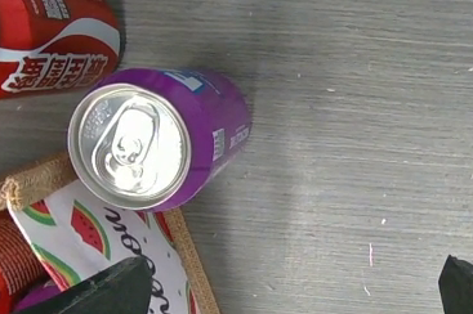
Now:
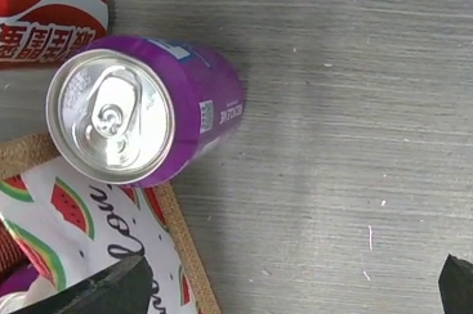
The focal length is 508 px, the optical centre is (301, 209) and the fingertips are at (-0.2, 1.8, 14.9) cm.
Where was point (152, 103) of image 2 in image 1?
[168, 133]
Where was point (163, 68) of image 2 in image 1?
[178, 100]
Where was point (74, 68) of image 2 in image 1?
[94, 100]
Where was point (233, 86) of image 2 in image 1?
[241, 111]
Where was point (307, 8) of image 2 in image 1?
[311, 36]
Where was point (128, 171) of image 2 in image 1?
[144, 197]
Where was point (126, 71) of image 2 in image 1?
[145, 103]
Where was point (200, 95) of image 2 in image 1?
[213, 124]
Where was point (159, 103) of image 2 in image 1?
[175, 133]
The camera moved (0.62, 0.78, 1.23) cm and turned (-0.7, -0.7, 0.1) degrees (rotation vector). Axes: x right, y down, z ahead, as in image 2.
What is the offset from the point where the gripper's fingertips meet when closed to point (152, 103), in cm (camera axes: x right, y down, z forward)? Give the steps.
Match in image 1: (168, 133)
Lens distortion: small
Corrected for the turn = (168, 133) rotated by (0.7, 0.7, -0.1) degrees = (174, 127)
Disparity in y = 127 - 103 = 24 px
Pixels from centre = 127 - 209 = -82 px
Depth = (focal length * move down - pixels from centre * move ahead) / disparity = (508 * 0.78 - (-82) * 1.23) / 24 = (396.24 - (-100.86)) / 24 = 497.1 / 24 = 20.7 cm
Right of the camera = (x - centre x) * depth / focal length = (152 - 301) * 20.7 / 508 = -6.1 cm
Down from the camera = (y - centre y) * depth / focal length = (103 - 209) * 20.7 / 508 = -4.3 cm
From the fingertips = (right, down, depth) - fingertips = (-6.1, -4.3, 20.7) - (-0.2, 1.8, 14.9) = (-5.9, -6.1, 5.8) cm
If I closed now, would that point be between the fingertips? no
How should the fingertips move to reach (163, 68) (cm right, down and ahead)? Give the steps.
Match in image 1: (178, 100)
Lens distortion: small
Corrected for the turn = (178, 100) rotated by (0.7, 0.7, -0.1) degrees = (184, 94)
Disparity in y = 94 - 68 = 26 px
Pixels from centre = 94 - 209 = -115 px
Depth = (focal length * move down - pixels from centre * move ahead) / disparity = (508 * 0.78 - (-115) * 1.23) / 26 = (396.24 - (-141.45)) / 26 = 537.69 / 26 = 20.7 cm
Right of the camera = (x - centre x) * depth / focal length = (163 - 301) * 20.7 / 508 = -5.6 cm
Down from the camera = (y - centre y) * depth / focal length = (68 - 209) * 20.7 / 508 = -5.7 cm
From the fingertips = (right, down, depth) - fingertips = (-5.6, -5.7, 20.7) - (-0.2, 1.8, 14.9) = (-5.4, -7.5, 5.8) cm
If I closed now, would that point be between the fingertips? no
